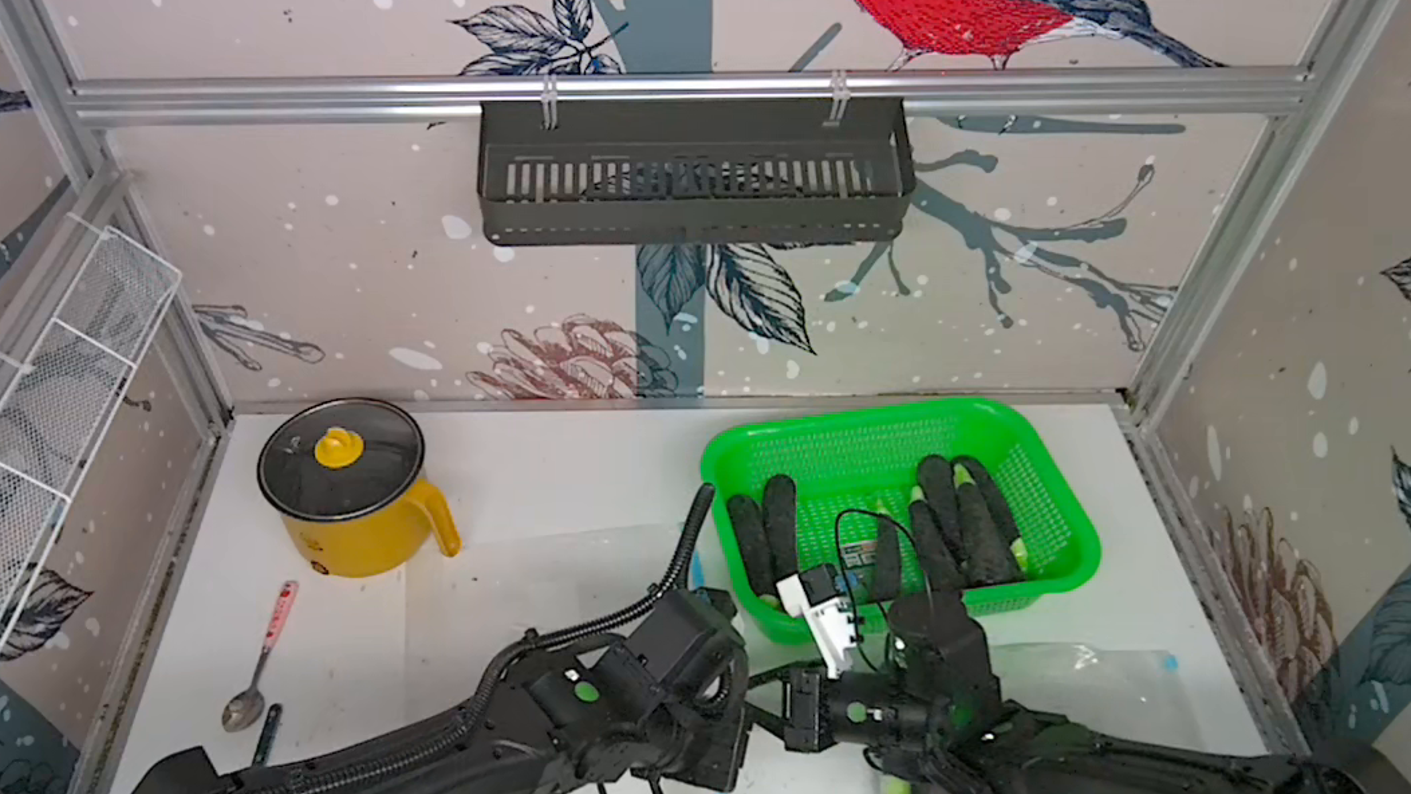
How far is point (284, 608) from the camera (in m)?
1.041
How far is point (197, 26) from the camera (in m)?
0.917
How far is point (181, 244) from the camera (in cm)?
109.2
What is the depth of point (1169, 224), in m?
1.080
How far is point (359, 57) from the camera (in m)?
0.945
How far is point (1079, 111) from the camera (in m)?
0.997
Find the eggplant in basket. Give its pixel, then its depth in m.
(996, 550), 1.014 m
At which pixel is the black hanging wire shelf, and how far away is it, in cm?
(623, 175), 108.3 cm
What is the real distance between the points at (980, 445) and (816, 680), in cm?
47.2
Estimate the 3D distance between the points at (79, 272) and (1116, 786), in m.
0.926
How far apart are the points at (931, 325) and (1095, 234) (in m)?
0.203
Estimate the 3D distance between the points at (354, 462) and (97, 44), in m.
0.458
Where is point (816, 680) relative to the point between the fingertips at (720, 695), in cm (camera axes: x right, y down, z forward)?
6.7, -3.0, -8.6
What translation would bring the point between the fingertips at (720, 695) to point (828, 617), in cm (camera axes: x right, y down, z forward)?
8.6, -7.2, -3.9
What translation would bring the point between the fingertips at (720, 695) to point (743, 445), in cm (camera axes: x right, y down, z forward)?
4.7, -22.5, 23.2
